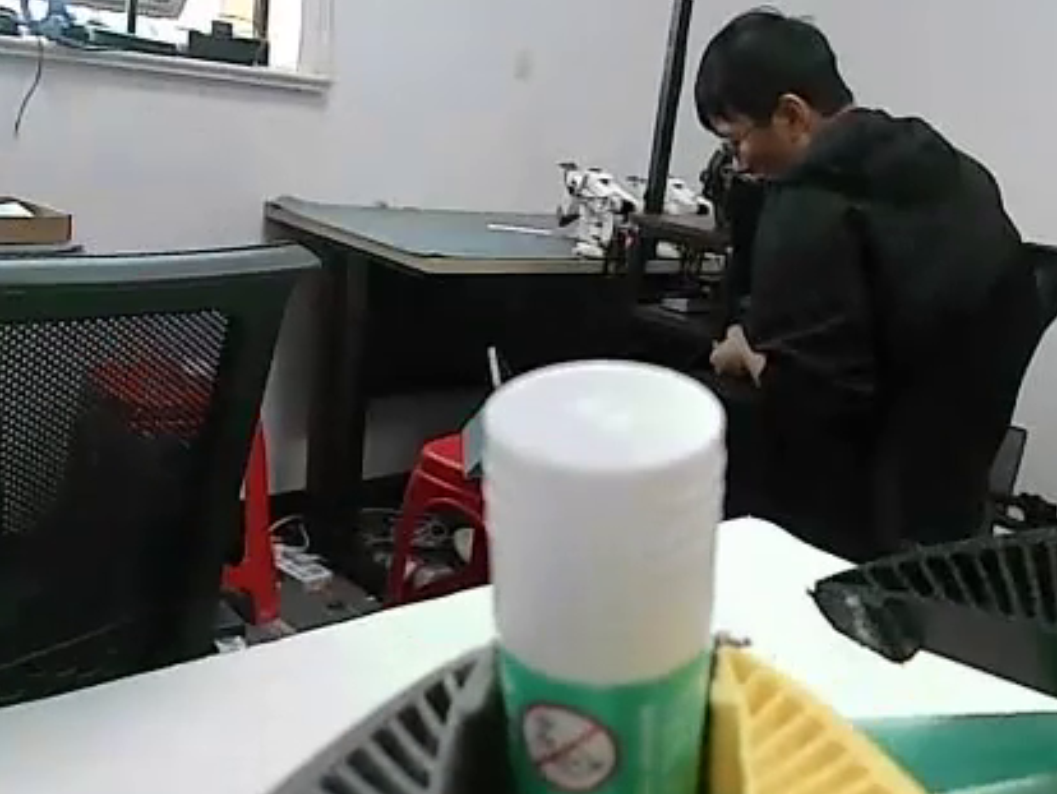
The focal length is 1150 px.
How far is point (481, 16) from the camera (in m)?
2.67
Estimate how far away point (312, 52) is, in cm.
238.9
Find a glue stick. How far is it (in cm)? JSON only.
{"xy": [603, 450], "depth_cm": 9.7}
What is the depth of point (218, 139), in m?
2.27
